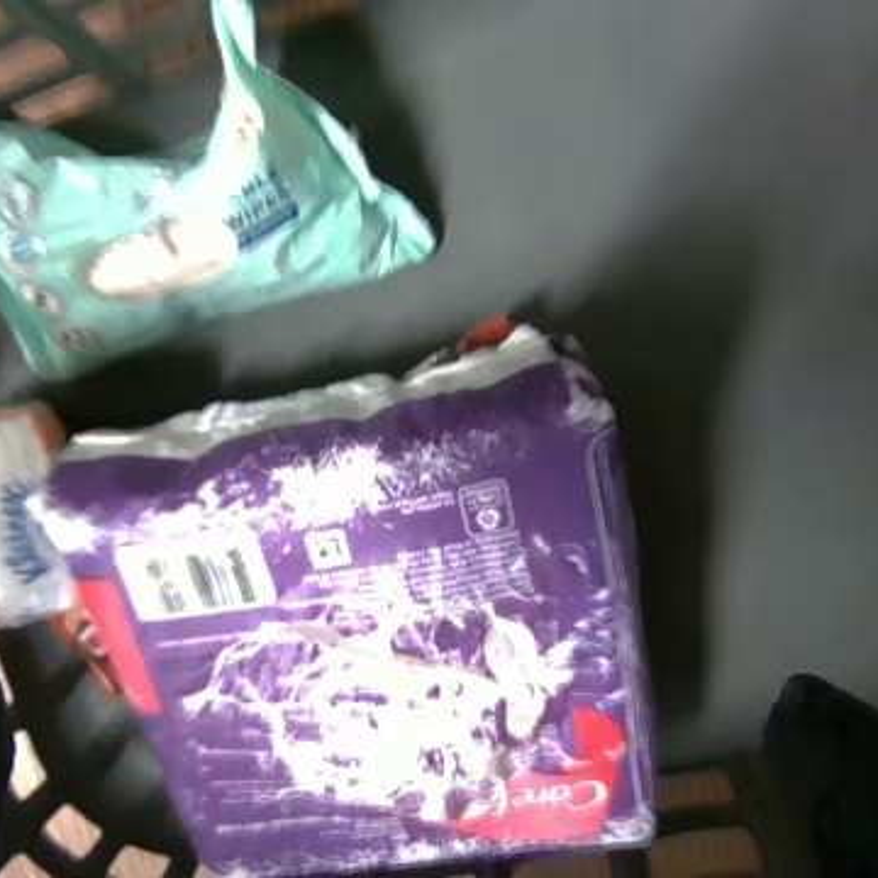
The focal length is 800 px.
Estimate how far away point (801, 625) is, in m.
0.228
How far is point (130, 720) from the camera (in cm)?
27.4
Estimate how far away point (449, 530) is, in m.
0.164
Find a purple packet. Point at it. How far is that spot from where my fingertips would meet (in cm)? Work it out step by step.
Where the fingertips would meet: pixel (377, 720), depth: about 9.5 cm
Purple packet: pixel (347, 547), depth: about 16.7 cm
Ahead = object depth - fingertip depth = 16.7 - 9.5 = 7.2 cm
Right of the fingertips: about -0.7 cm
Down from the fingertips: about -1.1 cm
Total distance = sqrt(ahead^2 + right^2 + down^2) = sqrt(7.2^2 + (-0.7)^2 + (-1.1)^2) = 7.3 cm
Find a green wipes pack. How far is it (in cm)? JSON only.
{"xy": [125, 247], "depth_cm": 20.4}
